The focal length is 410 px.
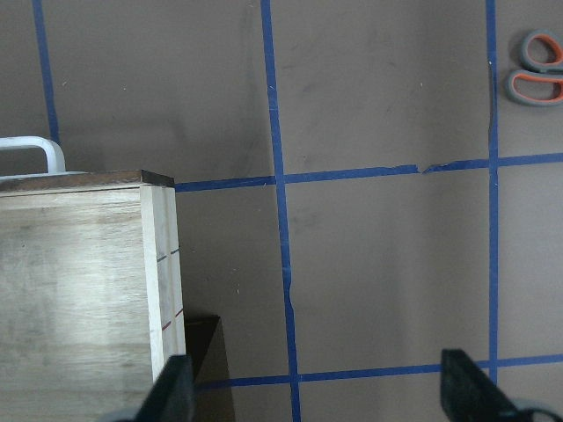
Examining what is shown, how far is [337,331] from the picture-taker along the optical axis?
0.483m

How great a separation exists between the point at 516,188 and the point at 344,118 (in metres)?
0.210

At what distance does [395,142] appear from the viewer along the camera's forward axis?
1.481 feet

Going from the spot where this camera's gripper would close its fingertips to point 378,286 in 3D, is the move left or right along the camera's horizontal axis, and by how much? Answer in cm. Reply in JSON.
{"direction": "right", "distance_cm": 9.9}

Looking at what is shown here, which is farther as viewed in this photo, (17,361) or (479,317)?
(479,317)

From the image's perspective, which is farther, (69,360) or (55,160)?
(69,360)

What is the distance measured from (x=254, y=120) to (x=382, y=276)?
230 mm

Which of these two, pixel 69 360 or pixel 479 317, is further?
pixel 479 317

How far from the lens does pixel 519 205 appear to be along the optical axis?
0.461m

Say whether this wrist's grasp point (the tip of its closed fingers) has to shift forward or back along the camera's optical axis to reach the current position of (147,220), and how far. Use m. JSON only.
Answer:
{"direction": "forward", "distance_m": 0.140}

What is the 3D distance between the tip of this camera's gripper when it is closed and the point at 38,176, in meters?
0.238

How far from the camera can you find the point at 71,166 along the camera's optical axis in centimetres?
45.7

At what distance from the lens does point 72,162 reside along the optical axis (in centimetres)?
45.6

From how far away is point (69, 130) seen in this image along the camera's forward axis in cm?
45.1

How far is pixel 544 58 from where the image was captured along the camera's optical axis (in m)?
0.438

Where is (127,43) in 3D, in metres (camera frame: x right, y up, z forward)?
(-0.167, 0.181, 0.437)

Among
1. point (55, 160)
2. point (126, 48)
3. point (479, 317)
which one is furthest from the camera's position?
point (479, 317)

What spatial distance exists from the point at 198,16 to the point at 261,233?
0.800ft

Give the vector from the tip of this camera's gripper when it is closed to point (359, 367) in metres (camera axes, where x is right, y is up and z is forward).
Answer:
(0.080, -0.129, 0.329)

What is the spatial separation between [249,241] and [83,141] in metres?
0.215

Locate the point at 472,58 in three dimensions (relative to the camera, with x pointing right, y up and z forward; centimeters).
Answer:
(20.4, 16.6, 43.8)

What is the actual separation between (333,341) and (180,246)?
0.212 m

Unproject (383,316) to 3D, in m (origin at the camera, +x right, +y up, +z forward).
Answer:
(0.118, -0.122, 0.480)

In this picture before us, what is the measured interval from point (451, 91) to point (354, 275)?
0.754 feet

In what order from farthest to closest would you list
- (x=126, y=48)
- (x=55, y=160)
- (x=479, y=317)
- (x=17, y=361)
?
(x=479, y=317)
(x=126, y=48)
(x=17, y=361)
(x=55, y=160)

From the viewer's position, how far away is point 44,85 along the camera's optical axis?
444mm

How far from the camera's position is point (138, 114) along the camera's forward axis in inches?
17.65
